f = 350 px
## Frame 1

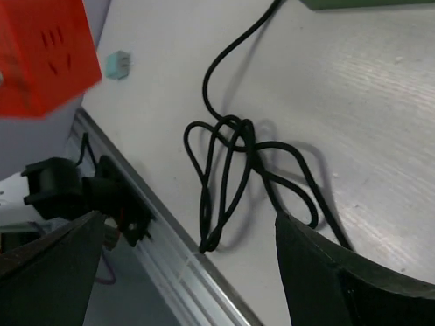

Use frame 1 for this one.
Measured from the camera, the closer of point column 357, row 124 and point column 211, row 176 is point column 357, row 124.
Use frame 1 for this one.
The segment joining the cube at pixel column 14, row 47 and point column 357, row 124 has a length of 26 cm.
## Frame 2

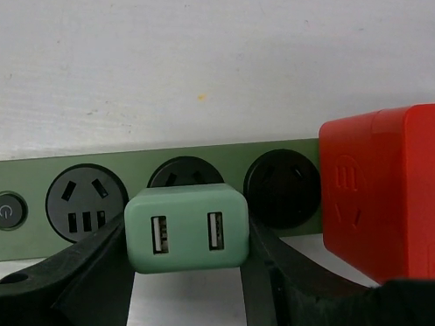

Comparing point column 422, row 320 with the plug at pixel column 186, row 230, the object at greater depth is the plug at pixel column 186, row 230.
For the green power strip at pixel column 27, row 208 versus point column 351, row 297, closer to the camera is point column 351, row 297.
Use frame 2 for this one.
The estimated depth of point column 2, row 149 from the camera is 17 cm.
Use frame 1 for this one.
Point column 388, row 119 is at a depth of 29 cm.
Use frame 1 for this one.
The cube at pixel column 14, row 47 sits 16 cm from the camera.
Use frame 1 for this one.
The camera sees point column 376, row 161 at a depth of 29 cm.
